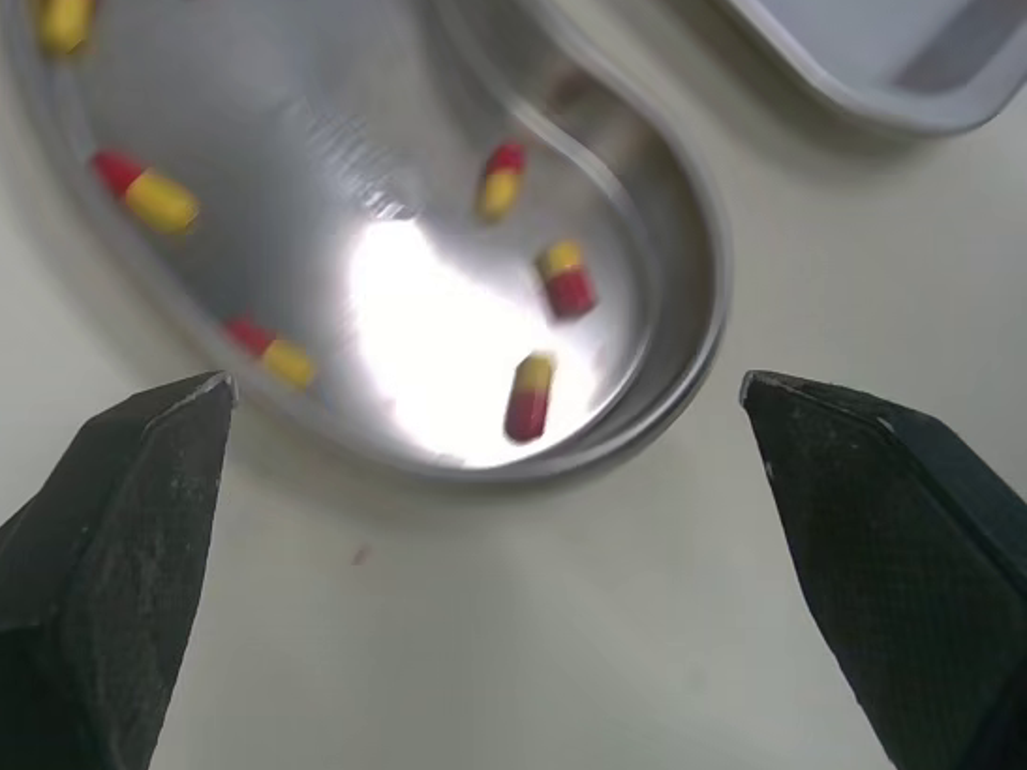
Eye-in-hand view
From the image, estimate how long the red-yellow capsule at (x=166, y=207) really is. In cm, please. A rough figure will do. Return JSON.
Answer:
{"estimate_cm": 2}
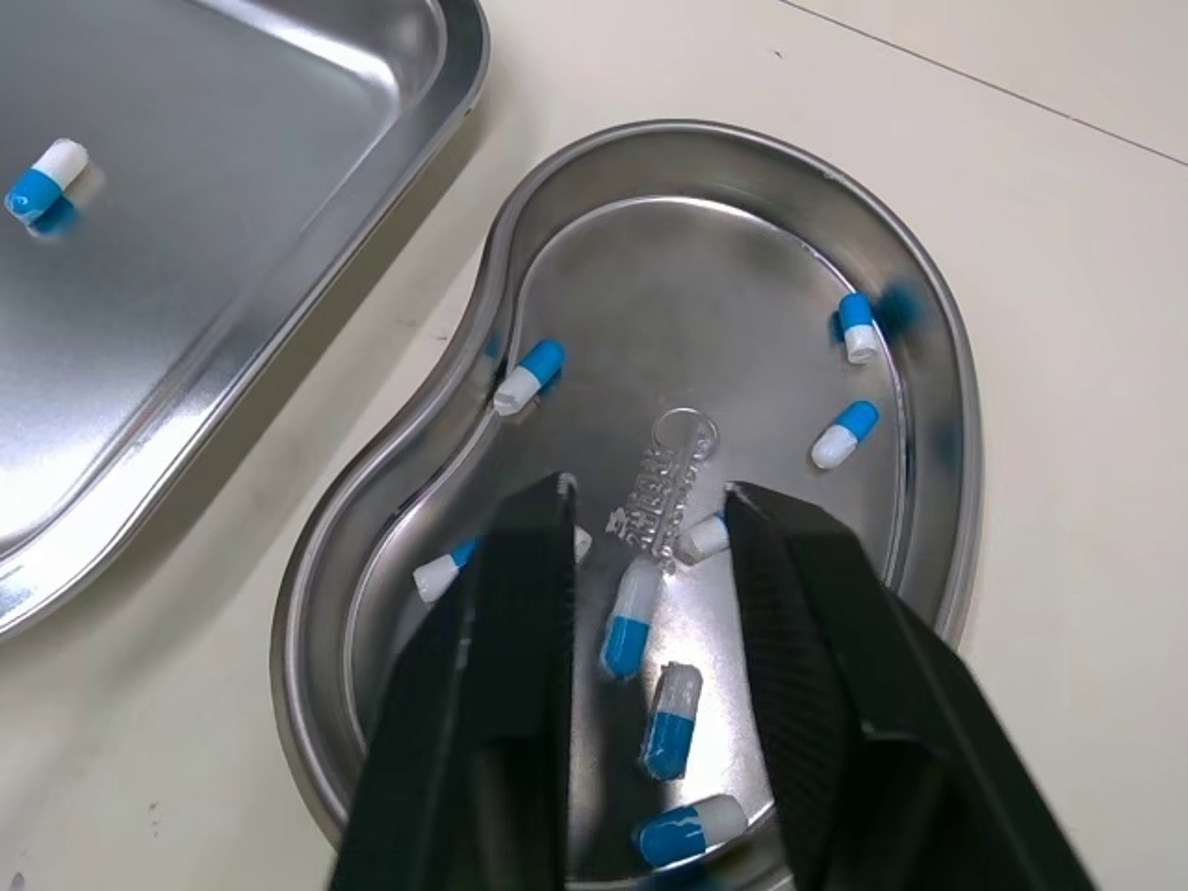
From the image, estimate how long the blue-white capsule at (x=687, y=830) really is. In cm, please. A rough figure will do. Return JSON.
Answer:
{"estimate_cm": 2}
